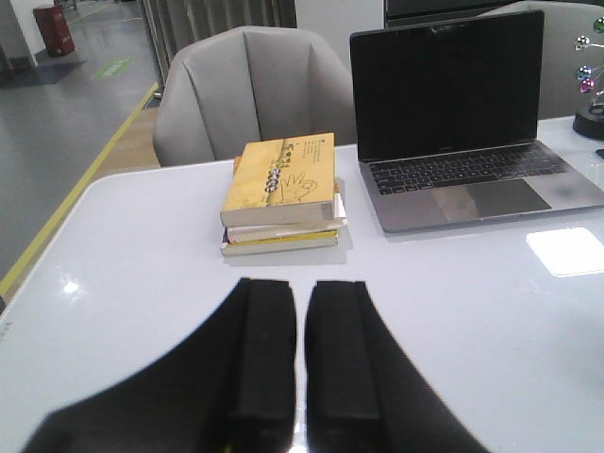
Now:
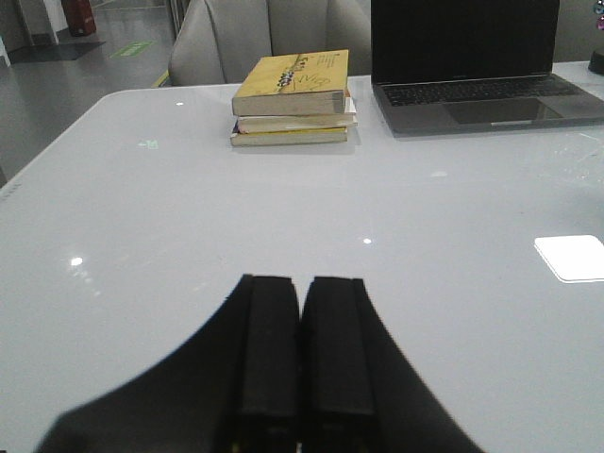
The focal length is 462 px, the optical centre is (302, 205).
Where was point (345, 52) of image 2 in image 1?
[331, 136]
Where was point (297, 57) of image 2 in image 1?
[282, 143]
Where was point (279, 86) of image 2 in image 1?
[267, 192]
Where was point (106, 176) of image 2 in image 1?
[98, 307]
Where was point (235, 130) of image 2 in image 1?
[225, 239]
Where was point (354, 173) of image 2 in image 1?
hidden
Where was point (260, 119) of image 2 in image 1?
[250, 229]
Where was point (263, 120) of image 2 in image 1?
[253, 230]
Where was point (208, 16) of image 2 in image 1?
[189, 82]
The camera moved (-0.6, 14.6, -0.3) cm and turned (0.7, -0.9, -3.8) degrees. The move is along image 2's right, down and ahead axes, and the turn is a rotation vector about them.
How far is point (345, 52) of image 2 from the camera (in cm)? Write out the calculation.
Same point in image 1: (331, 136)
Lens distortion: small
Corrected for the turn = (331, 136) rotated by (-0.7, 0.9, 3.8) degrees = (343, 144)
Disparity in y = 144 − 52 = 92 px
Pixels from centre = 144 − 205 = -61 px
Depth = (focal length × move down − pixels from centre × move ahead) ÷ disparity = (462 × 14.6 − (-61) × (-0.3)) ÷ 92 = (6745.2 − 18.3) ÷ 92 = 6726.9 ÷ 92 = 73.1 cm
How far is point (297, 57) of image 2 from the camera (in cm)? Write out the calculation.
Same point in image 1: (282, 143)
Lens distortion: small
Corrected for the turn = (282, 143) rotated by (-0.7, 0.9, 3.8) degrees = (293, 148)
Disparity in y = 148 − 57 = 91 px
Pixels from centre = 148 − 205 = -57 px
Depth = (focal length × move down − pixels from centre × move ahead) ÷ disparity = (462 × 14.6 − (-57) × (-0.3)) ÷ 91 = (6745.2 − 17.1) ÷ 91 = 6728.1 ÷ 91 = 73.9 cm
